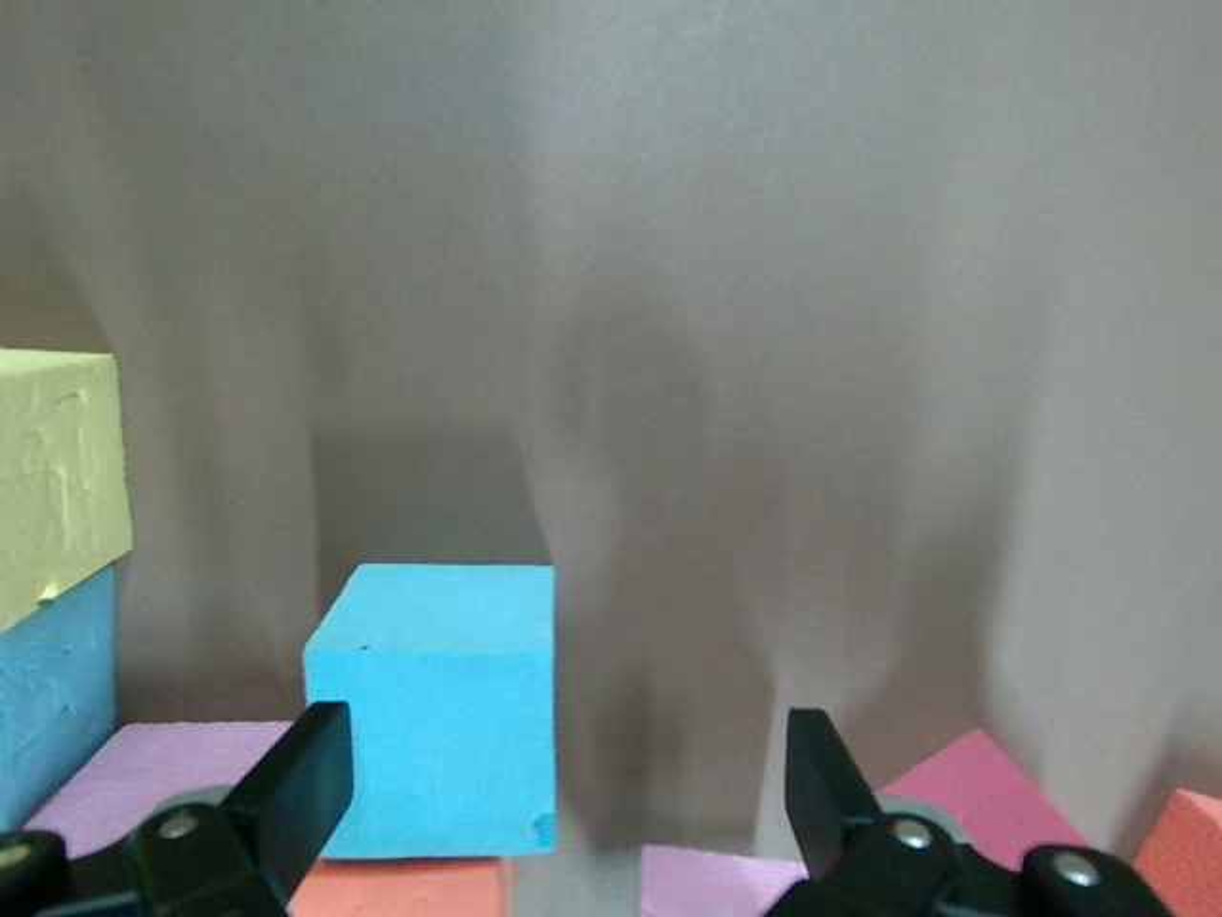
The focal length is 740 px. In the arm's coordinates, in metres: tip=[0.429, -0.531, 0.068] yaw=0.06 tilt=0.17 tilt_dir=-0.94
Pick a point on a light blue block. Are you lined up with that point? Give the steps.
Light blue block: pixel (436, 696)
Where the gripper would land: (563, 609)
Offset right in the picture ≈ -0.030 m
Offset up in the picture ≈ 0.008 m, after correcting for the viewing angle (in raw pixels, the point is below the landing spot)
Picture right, in the arm's axes = (cos(yaw), sin(yaw)) = (cos(0.06), sin(0.06)) = (0.998, 0.060)
Picture up, in the arm's axes = (-sin(yaw), cos(yaw)) = (-0.060, 0.998)
Move = offset right × picture right + offset up × picture up = -0.030 × (0.998, 0.060) + 0.008 × (-0.060, 0.998) = (-0.030, 0.006) m
New position = tip + move = (0.429, -0.531) + (-0.030, 0.006) = (0.399, -0.525) m
Length of the move = √((-0.030)² + 0.006²) = 0.031 m
Lined up (within 0.02 m)? 0.031 ≥ 0.02, so no
